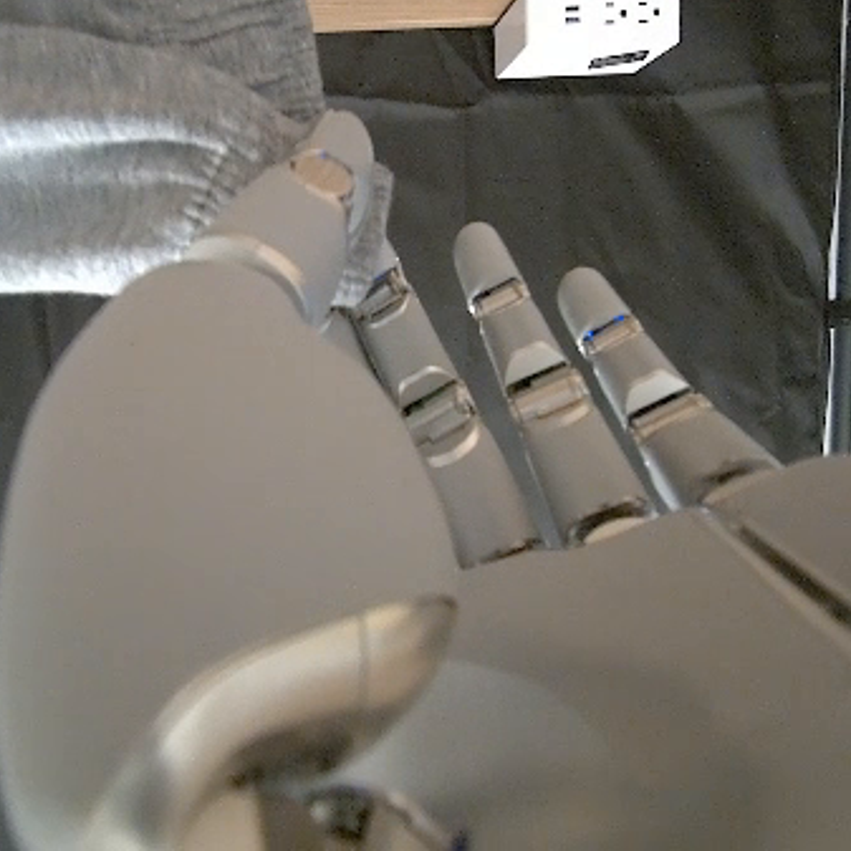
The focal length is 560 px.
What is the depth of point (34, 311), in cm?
50.3
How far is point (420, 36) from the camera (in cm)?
51.7
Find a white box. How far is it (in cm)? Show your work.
Pixel: (587, 26)
Edges: (493, 32), (680, 28)
Size in pixels = √((680 - 493)² + (32 - 28)²) = 187 px
Actual size ≈ 15.5 cm
Distance = focal length · actual size / size in pixels = 560 · 15.5 / 187 = 46.4 cm
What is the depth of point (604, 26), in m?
0.47
